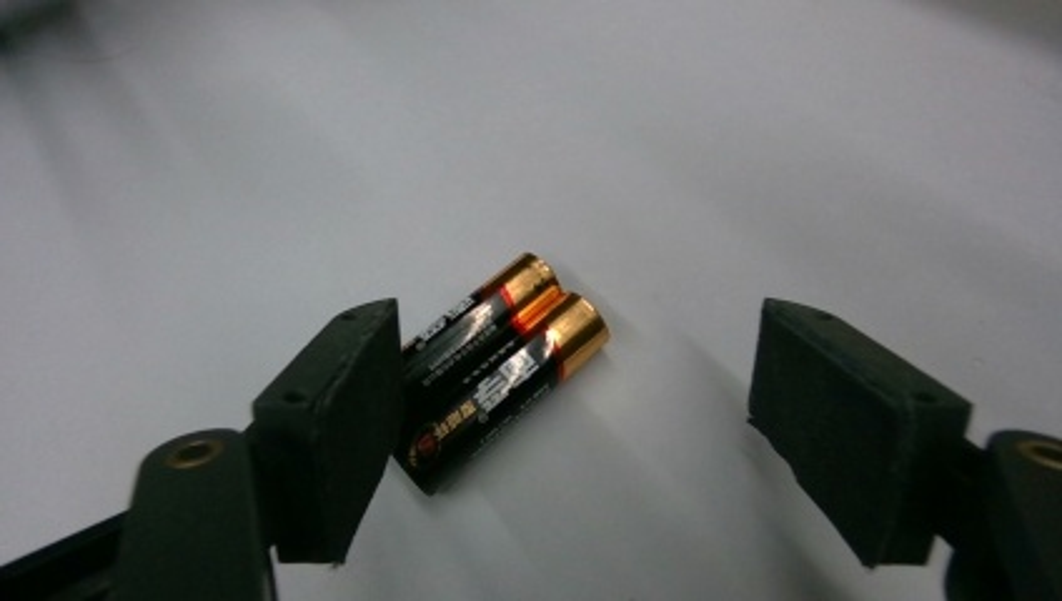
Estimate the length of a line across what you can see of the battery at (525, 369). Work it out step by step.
Physical span ≈ 4.8 cm
Edges: (406, 472), (594, 311)
Span in pixels = sqrt((594 - 406)^2 + (472 - 311)^2) = 248 px
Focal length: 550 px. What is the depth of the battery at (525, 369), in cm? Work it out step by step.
Distance from the camera = focal length * physical span / span in pixels = 550 * 4.8 / 248 = 10.6 cm
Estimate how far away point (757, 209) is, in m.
0.134
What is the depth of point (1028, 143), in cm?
13.6
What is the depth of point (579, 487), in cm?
10.5
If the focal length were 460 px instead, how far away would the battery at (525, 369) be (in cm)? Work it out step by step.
Distance from the camera = focal length * physical span / span in pixels = 460 * 4.8 / 248 = 8.9 cm
